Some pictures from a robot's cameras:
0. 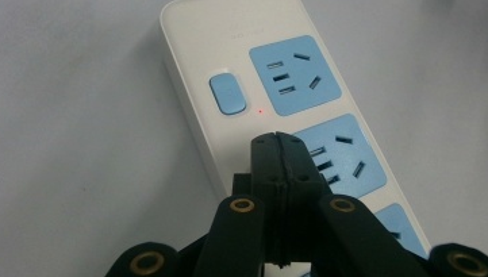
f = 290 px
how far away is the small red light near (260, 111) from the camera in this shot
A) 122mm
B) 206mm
A
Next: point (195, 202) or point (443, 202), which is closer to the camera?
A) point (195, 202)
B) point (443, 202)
A
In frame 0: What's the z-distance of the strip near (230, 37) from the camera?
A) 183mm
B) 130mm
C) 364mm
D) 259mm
B
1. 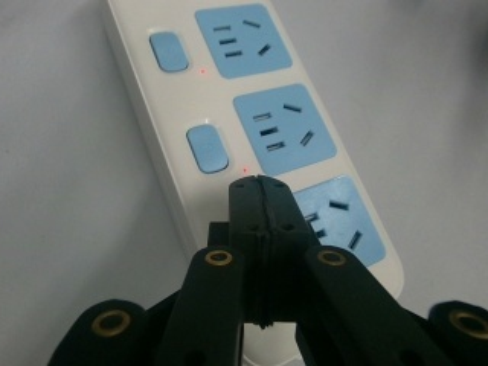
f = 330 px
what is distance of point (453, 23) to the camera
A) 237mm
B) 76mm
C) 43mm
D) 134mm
A
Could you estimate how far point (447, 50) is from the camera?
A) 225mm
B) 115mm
A
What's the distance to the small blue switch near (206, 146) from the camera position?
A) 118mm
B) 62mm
A
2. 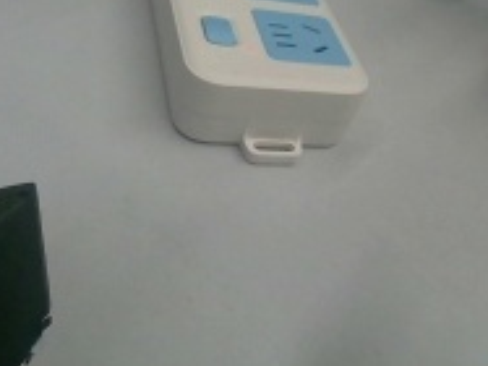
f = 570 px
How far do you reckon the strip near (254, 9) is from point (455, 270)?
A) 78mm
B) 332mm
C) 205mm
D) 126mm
D
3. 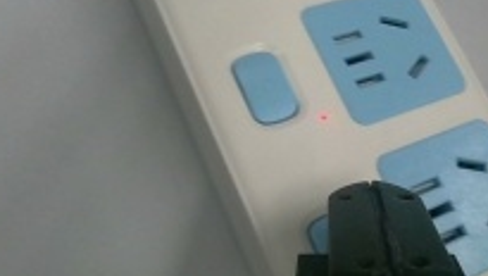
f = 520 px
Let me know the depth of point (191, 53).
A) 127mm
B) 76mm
A
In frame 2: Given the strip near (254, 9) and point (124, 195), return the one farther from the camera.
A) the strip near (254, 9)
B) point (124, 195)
A
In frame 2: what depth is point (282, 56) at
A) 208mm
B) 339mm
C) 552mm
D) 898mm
A
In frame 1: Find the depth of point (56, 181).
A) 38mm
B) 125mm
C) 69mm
B
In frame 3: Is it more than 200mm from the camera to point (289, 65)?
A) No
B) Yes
A
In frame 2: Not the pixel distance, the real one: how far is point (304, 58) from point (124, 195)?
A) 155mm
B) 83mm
B
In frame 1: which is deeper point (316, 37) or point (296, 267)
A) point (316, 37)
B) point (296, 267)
A
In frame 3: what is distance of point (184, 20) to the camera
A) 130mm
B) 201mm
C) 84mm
A
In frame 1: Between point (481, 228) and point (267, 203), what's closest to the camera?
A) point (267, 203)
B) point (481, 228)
A
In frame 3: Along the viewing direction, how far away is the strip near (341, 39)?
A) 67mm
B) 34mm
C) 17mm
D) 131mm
D
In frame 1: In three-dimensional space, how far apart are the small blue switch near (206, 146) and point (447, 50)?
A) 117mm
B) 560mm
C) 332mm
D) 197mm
D
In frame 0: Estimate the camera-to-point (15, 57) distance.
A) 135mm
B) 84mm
A
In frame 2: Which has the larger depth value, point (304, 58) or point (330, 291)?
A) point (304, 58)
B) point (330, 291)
A
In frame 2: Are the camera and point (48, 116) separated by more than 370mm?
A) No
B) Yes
A
